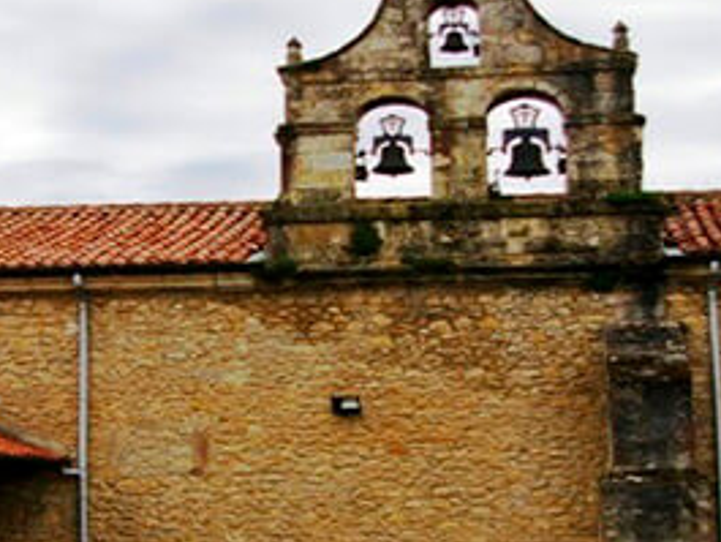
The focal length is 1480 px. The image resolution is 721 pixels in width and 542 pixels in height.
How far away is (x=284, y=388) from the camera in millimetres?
15941

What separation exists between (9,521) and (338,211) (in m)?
4.96

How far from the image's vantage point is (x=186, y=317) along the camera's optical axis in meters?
16.2

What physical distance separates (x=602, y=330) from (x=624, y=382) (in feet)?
3.64

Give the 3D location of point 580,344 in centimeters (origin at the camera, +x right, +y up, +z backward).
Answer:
(232, -78, -1570)

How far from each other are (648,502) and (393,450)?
2859mm

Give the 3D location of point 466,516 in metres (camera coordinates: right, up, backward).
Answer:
(1.11, -2.58, -15.49)

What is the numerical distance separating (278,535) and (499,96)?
5.26m

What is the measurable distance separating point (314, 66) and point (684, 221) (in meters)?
4.57

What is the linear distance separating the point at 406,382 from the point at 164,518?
3.00m

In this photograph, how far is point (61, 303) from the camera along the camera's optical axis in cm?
1636

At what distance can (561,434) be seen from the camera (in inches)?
613

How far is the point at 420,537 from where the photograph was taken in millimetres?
15461

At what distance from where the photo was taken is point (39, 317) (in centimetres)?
1638

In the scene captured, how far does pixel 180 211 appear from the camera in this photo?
18.3m

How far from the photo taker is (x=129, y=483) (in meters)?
15.9

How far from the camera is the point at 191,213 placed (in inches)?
717

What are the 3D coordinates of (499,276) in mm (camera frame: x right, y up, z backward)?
(1478, -63, -15891)
